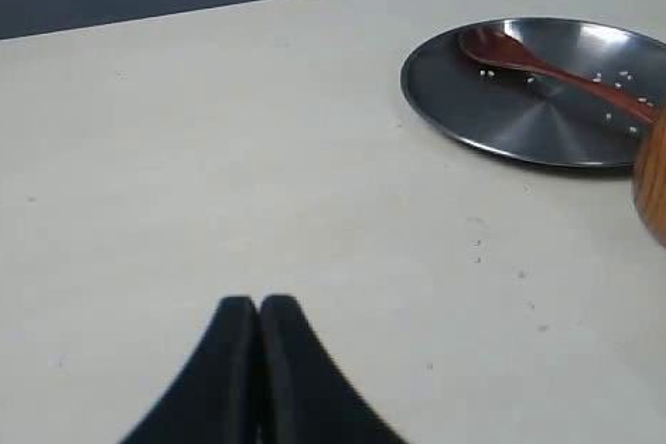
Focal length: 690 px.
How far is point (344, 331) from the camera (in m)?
0.334
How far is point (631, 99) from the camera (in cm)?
44.7
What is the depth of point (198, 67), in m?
0.573
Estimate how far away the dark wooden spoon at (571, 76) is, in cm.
50.6
